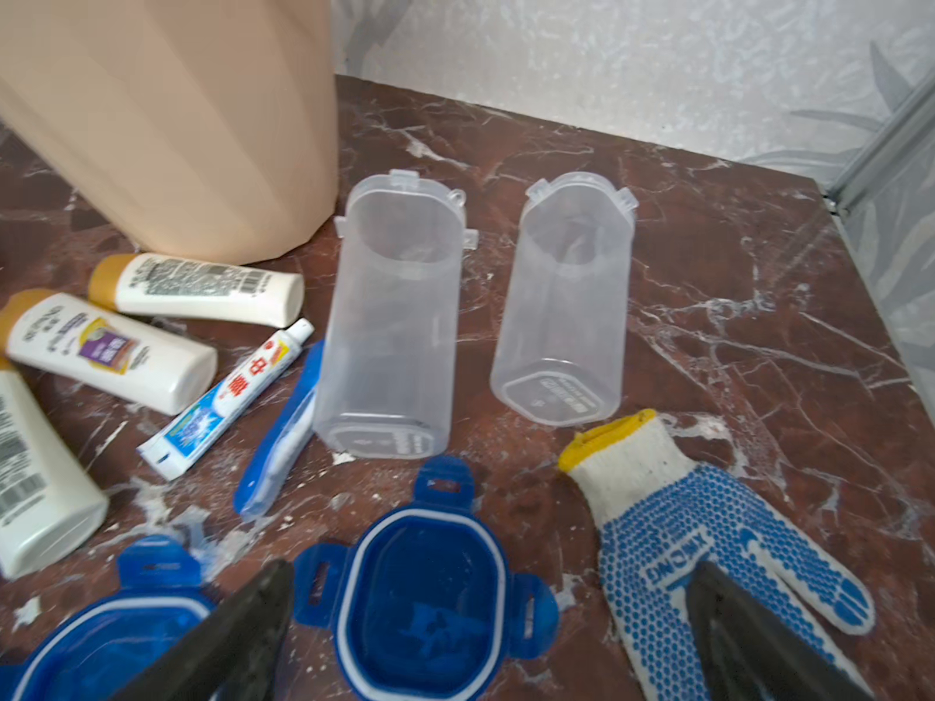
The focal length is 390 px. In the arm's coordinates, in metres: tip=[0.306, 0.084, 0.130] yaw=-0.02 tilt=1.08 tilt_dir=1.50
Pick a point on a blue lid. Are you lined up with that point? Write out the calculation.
Blue lid: pixel (425, 607)
Where the gripper would land if lowered vertically: (465, 615)
Offset right in the picture ≈ -0.020 m
Offset up in the picture ≈ 0.003 m
Picture right, in the arm's axes = (cos(yaw), sin(yaw)) = (cos(-0.02), sin(-0.02)) = (1.000, -0.020)
Picture up, in the arm's axes = (-sin(yaw), cos(yaw)) = (0.020, 1.000)
Move = offset right × picture right + offset up × picture up = -0.020 × (1.000, -0.020) + 0.003 × (0.020, 1.000) = (-0.020, 0.003) m
New position = tip + move = (0.306, 0.084) + (-0.020, 0.003) = (0.286, 0.087) m
Distance to move = √((-0.020)² + 0.003²) = 0.02022 m
Lined up (within 0.02 m)? 0.02022 ≥ 0.02, so no
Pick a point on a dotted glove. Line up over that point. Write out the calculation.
Dotted glove: pixel (698, 527)
Where the gripper would land if lowered vertically: (465, 615)
Offset right in the picture ≈ 0.132 m
Offset up in the picture ≈ 0.042 m
Picture right, in the arm's axes = (cos(yaw), sin(yaw)) = (cos(-0.02), sin(-0.02)) = (1.000, -0.020)
Picture up, in the arm's axes = (-sin(yaw), cos(yaw)) = (0.020, 1.000)
Move = offset right × picture right + offset up × picture up = 0.132 × (1.000, -0.020) + 0.042 × (0.020, 1.000) = (0.133, 0.039) m
New position = tip + move = (0.306, 0.084) + (0.133, 0.039) = (0.439, 0.123) m
Distance to move = √(0.133² + 0.039²) = 0.139 m
Lined up before the move (within 0.02 m)? 0.139 ≥ 0.02, so no
